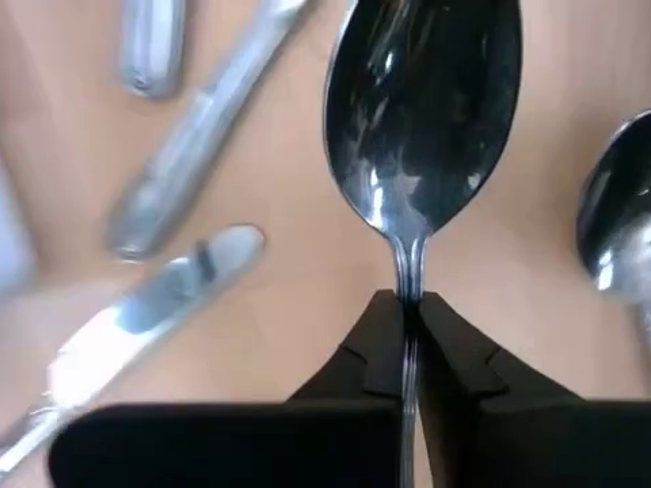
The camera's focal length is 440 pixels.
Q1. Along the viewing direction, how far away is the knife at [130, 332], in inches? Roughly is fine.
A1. 7in

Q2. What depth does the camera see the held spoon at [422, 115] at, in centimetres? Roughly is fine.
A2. 9cm

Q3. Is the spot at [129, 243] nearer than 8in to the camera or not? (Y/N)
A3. Y

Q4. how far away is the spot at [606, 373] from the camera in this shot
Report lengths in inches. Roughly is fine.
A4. 6in

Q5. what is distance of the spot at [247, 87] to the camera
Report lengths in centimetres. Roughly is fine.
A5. 14cm

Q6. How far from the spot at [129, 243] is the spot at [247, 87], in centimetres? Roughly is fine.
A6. 7cm

